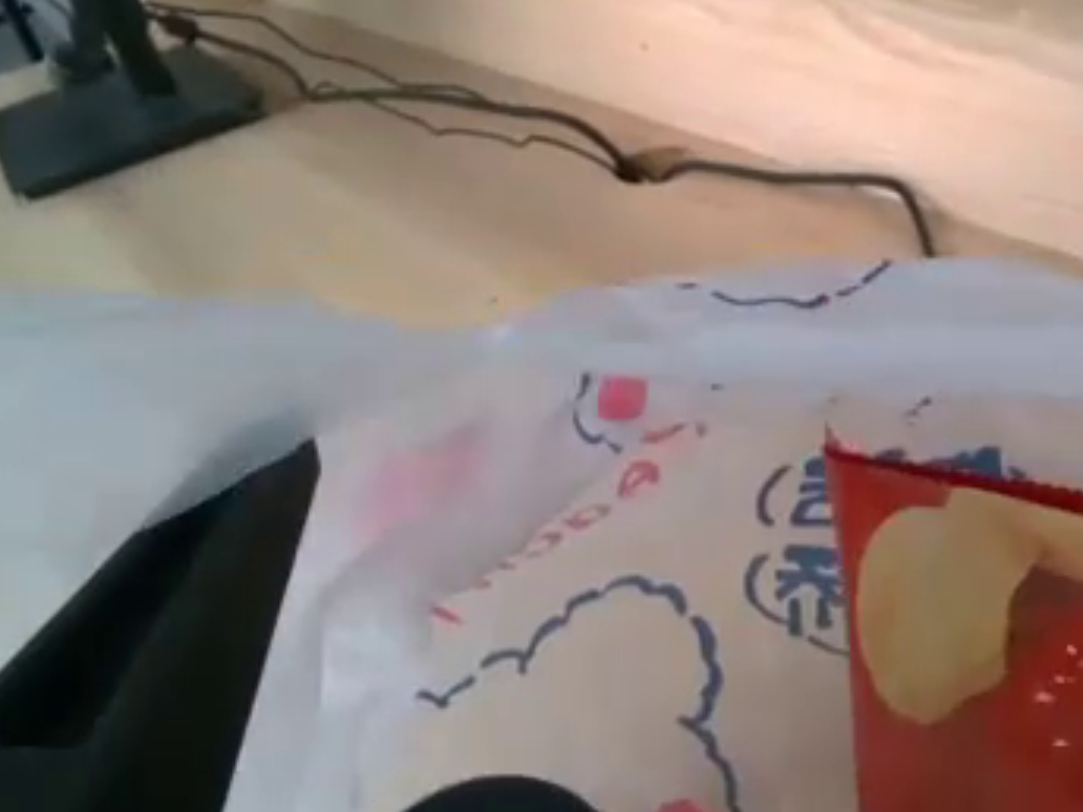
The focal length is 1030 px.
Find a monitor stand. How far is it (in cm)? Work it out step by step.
Pixel: (86, 130)
Endpoints: (0, 160), (241, 76)
Size in pixels = √((241 − 0)² + (160 − 76)²) = 255 px
Physical size ≈ 17.0 cm
Depth = focal length × physical size ÷ size in pixels = 1030 × 17.0 ÷ 255 = 68.7 cm
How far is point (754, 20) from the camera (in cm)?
49.1
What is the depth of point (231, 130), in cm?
69.7
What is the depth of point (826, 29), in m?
0.459
